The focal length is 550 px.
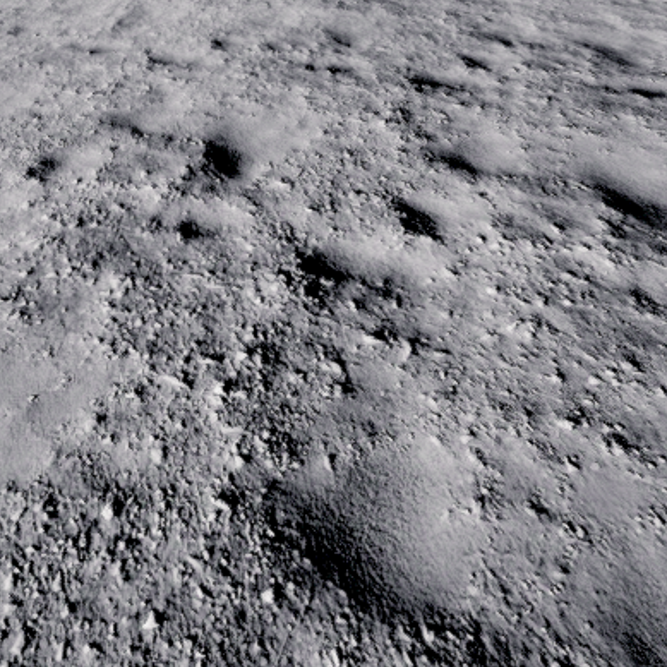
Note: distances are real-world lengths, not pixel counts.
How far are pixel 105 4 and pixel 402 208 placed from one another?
9302 mm

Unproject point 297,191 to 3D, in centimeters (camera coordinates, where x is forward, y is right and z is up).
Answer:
(525, -35, 141)

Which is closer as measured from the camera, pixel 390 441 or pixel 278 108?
pixel 390 441

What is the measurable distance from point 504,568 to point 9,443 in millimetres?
2771

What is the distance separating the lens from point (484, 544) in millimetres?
2765

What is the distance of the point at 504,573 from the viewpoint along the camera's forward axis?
2.67 m

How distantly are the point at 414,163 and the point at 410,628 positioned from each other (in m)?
4.28

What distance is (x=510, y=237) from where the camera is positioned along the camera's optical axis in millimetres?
4551

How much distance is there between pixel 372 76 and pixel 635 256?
4.62m

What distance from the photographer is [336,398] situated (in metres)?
3.45

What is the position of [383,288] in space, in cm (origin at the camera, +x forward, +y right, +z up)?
(418, 39, 36)

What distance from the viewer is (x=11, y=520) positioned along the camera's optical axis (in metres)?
2.99

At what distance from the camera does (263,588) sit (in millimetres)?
2688

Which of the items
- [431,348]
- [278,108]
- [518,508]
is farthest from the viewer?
[278,108]

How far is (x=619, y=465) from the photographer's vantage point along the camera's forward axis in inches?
119

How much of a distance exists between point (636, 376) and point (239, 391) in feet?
8.17

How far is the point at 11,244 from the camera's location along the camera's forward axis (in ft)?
15.9

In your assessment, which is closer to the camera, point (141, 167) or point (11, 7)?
point (141, 167)

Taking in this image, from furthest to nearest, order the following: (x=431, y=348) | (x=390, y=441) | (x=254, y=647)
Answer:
(x=431, y=348) → (x=390, y=441) → (x=254, y=647)

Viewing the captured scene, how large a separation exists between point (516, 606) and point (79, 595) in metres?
1.96

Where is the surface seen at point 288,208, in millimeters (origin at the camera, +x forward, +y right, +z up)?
(5050, -411, 1194)

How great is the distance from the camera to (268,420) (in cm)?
335

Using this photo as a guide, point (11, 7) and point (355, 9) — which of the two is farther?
point (11, 7)
